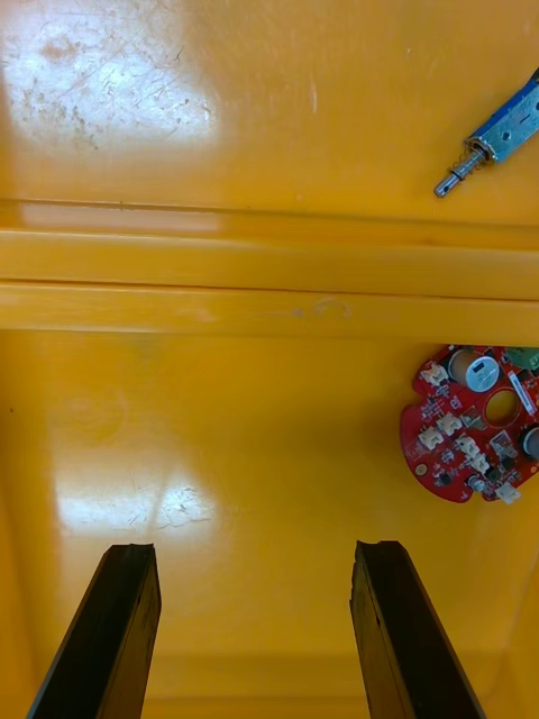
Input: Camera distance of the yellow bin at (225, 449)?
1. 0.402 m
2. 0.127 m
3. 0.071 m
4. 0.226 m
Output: 4. 0.226 m
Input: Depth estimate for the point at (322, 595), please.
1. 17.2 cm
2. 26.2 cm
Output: 2. 26.2 cm
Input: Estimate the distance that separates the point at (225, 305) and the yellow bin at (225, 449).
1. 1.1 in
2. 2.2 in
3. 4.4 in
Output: 3. 4.4 in
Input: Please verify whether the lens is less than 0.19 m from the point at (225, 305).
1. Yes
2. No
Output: 1. Yes
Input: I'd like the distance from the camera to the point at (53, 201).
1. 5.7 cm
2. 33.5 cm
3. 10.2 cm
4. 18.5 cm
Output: 4. 18.5 cm
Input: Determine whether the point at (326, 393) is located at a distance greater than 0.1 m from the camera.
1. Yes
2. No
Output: 1. Yes
